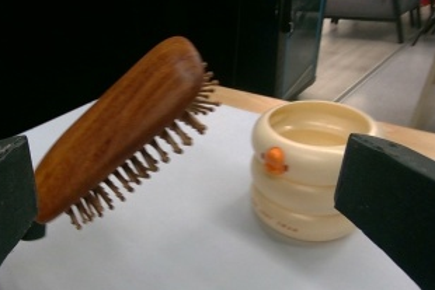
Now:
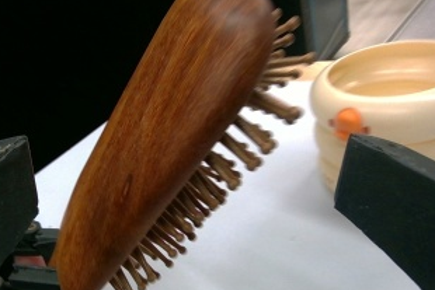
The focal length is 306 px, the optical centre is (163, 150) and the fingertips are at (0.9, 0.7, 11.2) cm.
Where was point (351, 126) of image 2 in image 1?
[276, 162]
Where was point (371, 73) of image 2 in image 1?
[305, 122]
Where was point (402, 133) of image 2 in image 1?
[310, 176]
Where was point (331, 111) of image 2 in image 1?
[264, 146]
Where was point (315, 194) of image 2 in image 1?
[242, 213]
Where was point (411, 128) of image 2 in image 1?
[318, 173]
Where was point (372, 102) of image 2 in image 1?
[295, 147]
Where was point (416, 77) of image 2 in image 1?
[336, 133]
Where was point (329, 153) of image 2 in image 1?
[258, 181]
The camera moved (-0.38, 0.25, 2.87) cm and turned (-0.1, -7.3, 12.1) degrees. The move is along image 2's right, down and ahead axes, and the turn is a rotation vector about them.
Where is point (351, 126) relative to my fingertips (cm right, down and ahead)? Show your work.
In image 1: (276, 162)
Lens distortion: small
Without the rotation = (276, 162) rotated by (0.1, 7.3, -12.1) degrees = (322, 133)
Disparity in x = 322 - 351 = -29 px
Pixels from centre = 322 - 163 = 159 px
Depth = (focal length * move right - pixels from centre * move ahead) / disparity = (306 * (-0.38) - 159 * 2.87) / (-29) = (-116.28 - 456.33) / (-29) = -572.61 / (-29) = 19.7 cm
Right of the camera = (x - centre x) * depth / focal length = (351 - 163) * 19.7 / 306 = 12.1 cm
Down from the camera = (y - centre y) * depth / focal length = (126 - 150) * 19.7 / 306 = -1.5 cm
Offset = (right, down, depth) - fingertips = (12.1, -1.5, 19.7) - (0.9, 0.7, 11.2) = (11.2, -2.2, 8.5) cm
Between the fingers? no
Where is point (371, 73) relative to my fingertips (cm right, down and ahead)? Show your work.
In image 1: (305, 122)
Lens distortion: small
Without the rotation = (305, 122) rotated by (0.1, 7.3, -12.1) degrees = (345, 84)
Disparity in x = 345 - 371 = -26 px
Pixels from centre = 345 - 163 = 182 px
Depth = (focal length * move right - pixels from centre * move ahead) / disparity = (306 * (-0.38) - 182 * 2.87) / (-26) = (-116.28 - 522.34) / (-26) = -638.62 / (-26) = 24.6 cm
Right of the camera: about 16.9 cm
Down from the camera: about -6.3 cm
Offset = (right, down, depth) - fingertips = (16.9, -6.3, 24.6) - (0.9, 0.7, 11.2) = (16.0, -7.0, 13.4) cm
Between the fingers? no
